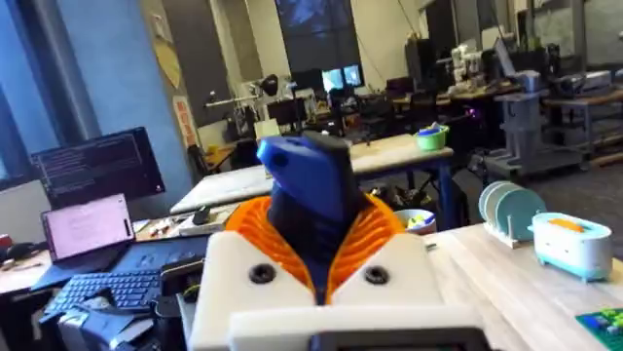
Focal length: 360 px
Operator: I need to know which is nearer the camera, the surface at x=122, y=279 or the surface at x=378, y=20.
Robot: The surface at x=122, y=279.
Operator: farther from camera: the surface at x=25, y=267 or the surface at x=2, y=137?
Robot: The surface at x=2, y=137.
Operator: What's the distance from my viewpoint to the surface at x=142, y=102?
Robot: Approximately 8.3 ft.
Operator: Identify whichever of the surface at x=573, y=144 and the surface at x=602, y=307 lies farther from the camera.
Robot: The surface at x=573, y=144.
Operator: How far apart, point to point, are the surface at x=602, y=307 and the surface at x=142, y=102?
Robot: Approximately 8.8 ft.
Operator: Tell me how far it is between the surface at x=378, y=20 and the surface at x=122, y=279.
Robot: Approximately 18.0 ft.
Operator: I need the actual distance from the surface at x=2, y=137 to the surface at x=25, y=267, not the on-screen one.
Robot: Approximately 4.6 ft.
